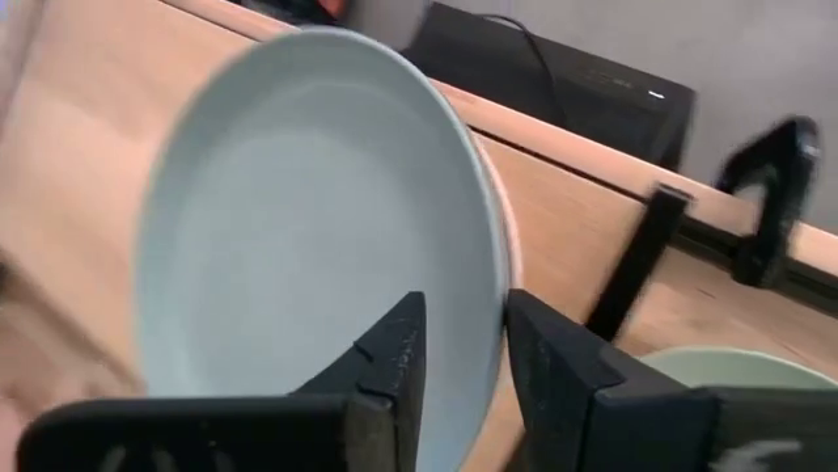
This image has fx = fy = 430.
Query: Is the white plate at pixel (x=321, y=210) on the gripper's right or left side?
Result: Left
Query: Along the tool's pointing axis, how far past the tip is the white plate at pixel (x=321, y=210) in cm? Roughly is fine. Spell it out.
Result: Seven centimetres
